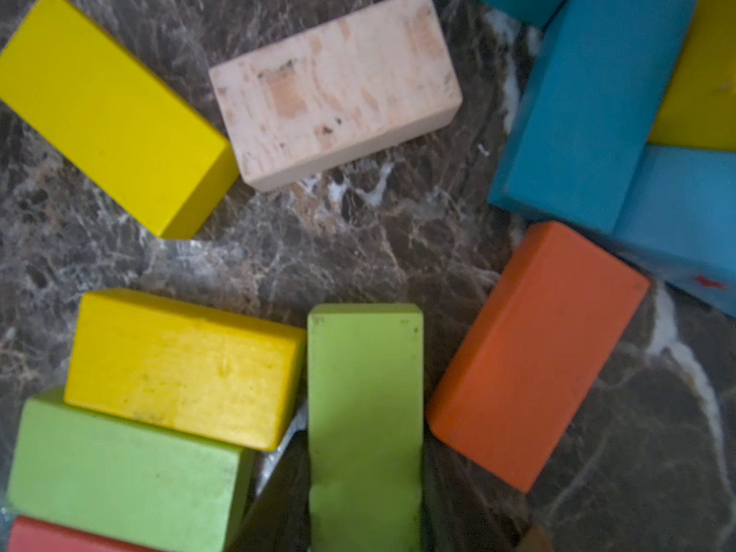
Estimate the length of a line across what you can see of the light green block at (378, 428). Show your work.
Real size ~ 2.9 cm
Edges: (308, 428), (423, 428)
Size in the image = 423 - 308 = 115 px
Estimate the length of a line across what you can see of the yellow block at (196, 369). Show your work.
Real size ~ 6.1 cm
Edges: (74, 343), (296, 392)
Size in the image = sqrt((296 - 74)**2 + (392 - 343)**2) = 227 px
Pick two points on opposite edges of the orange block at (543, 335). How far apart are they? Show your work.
Real size ~ 6.0 cm
Edges: (470, 459), (596, 246)
Size in the image = sqrt((596 - 470)**2 + (459 - 246)**2) = 247 px
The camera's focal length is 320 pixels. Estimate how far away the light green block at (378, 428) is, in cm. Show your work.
Depth = focal length * real size / size in the image = 320 * 2.9 / 115 = 8.1 cm
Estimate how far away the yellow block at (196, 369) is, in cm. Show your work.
Depth = focal length * real size / size in the image = 320 * 6.1 / 227 = 8.6 cm
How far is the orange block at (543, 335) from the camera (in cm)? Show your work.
Depth = focal length * real size / size in the image = 320 * 6.0 / 247 = 7.8 cm
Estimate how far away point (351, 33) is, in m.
0.081
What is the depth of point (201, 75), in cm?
9.7
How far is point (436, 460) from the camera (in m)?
0.079
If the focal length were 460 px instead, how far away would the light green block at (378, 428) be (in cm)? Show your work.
Depth = focal length * real size / size in the image = 460 * 2.9 / 115 = 11.6 cm
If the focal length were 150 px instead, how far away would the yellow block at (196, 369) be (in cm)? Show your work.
Depth = focal length * real size / size in the image = 150 * 6.1 / 227 = 4.0 cm
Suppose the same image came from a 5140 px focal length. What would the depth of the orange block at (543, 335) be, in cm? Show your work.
Depth = focal length * real size / size in the image = 5140 * 6.0 / 247 = 124.9 cm
